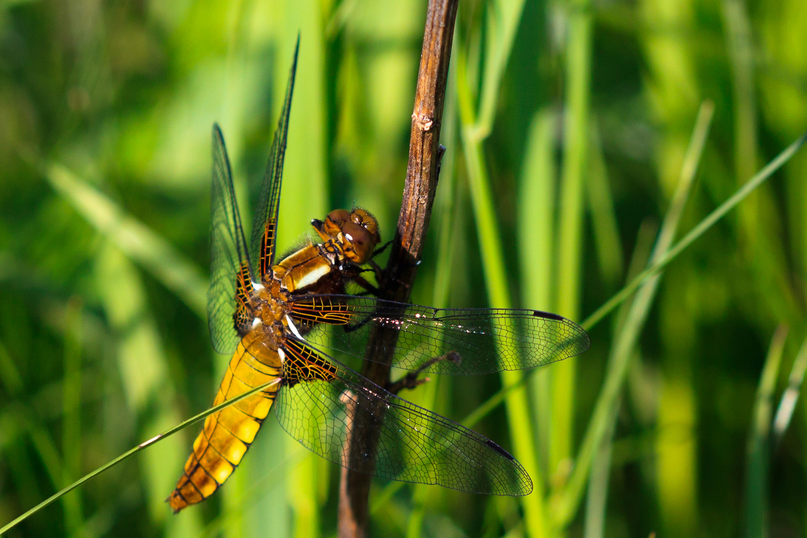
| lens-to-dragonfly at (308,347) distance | 8.5 centimetres. |
